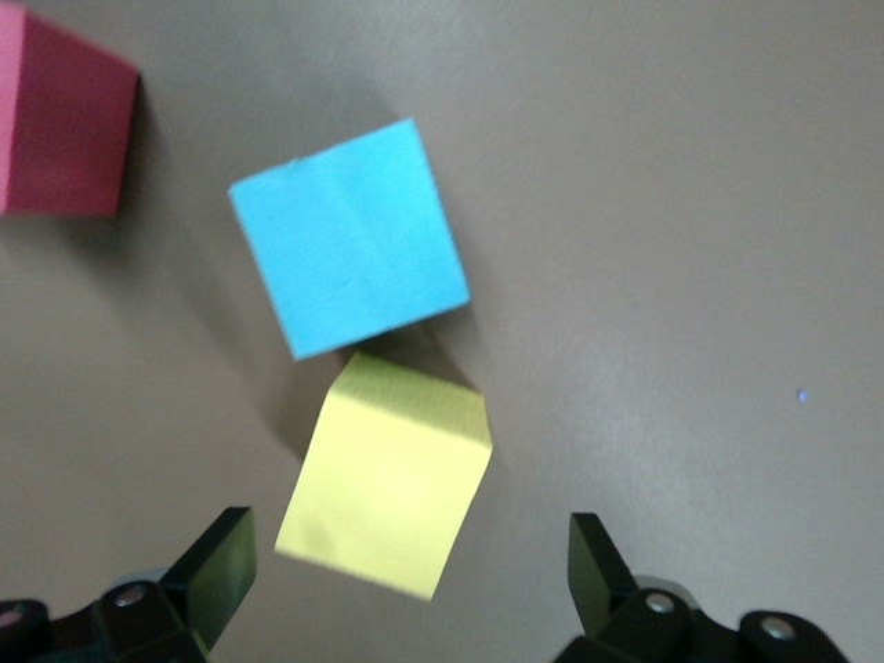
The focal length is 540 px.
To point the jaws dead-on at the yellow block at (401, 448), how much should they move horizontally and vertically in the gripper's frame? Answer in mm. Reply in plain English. In the tool frame, pointing the fingers straight at the yellow block at (401, 448) calls for a shift of 5 mm left and 24 mm up.
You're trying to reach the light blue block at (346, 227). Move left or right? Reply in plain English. To line up with the light blue block at (346, 227), the gripper must shift left.
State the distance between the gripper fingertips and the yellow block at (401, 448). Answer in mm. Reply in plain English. The distance from the fingertips to the yellow block at (401, 448) is 30 mm.
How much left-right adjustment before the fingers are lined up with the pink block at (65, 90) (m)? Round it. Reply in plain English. Measured left/right from the fingertips, the pink block at (65, 90) sits 0.12 m left.
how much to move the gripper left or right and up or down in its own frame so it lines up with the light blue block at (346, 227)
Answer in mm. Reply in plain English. Aligning the claw with the light blue block at (346, 227) in the tool frame takes 21 mm left and 96 mm up.
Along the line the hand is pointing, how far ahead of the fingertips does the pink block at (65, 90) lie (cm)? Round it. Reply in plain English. Along where the gripper points, the separation between its tips and the pink block at (65, 90) is 3 cm.
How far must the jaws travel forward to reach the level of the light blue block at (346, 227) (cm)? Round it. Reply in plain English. Only counting the approach direction, the light blue block at (346, 227) is forward of the fingertip plane by 1 cm.
